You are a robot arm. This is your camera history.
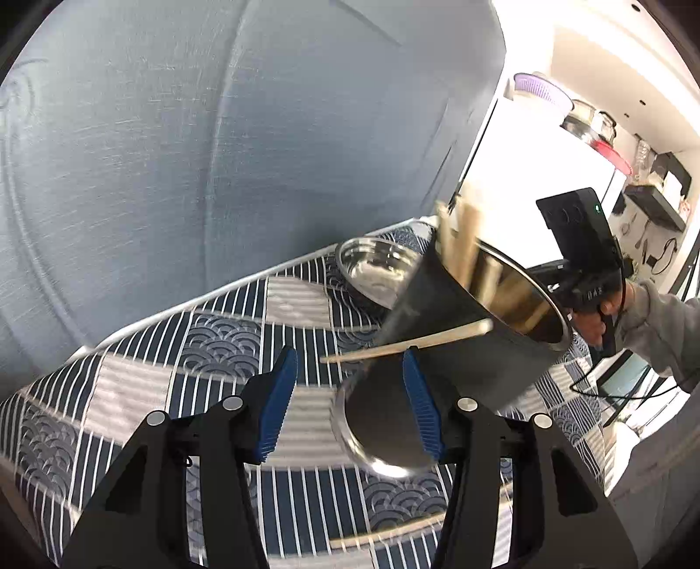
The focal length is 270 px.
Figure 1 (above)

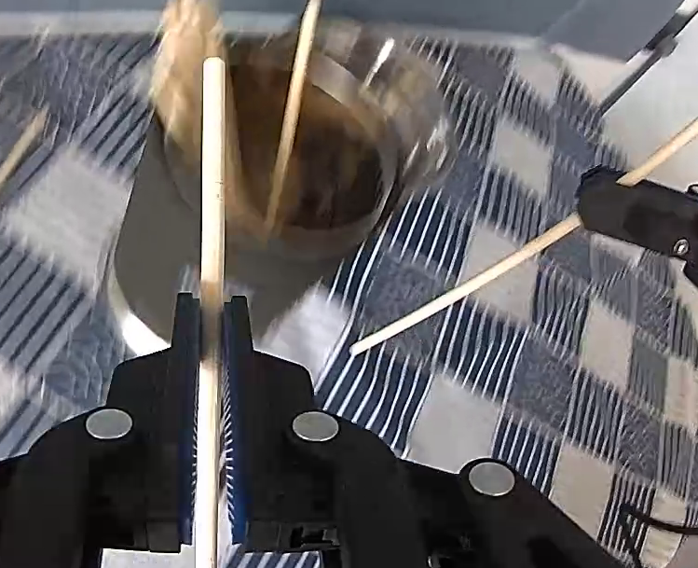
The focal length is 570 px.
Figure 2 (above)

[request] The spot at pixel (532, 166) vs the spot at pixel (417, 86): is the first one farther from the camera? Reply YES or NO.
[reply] YES
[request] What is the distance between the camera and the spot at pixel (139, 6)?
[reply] Approximately 374 mm
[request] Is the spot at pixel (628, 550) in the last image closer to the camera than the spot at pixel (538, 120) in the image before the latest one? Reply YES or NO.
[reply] YES
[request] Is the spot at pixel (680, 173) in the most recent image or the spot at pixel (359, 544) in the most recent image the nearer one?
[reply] The spot at pixel (359, 544) in the most recent image
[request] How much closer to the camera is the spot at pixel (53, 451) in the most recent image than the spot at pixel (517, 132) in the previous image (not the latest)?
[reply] 555 mm
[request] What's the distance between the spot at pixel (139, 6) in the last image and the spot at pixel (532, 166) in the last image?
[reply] Approximately 399 mm
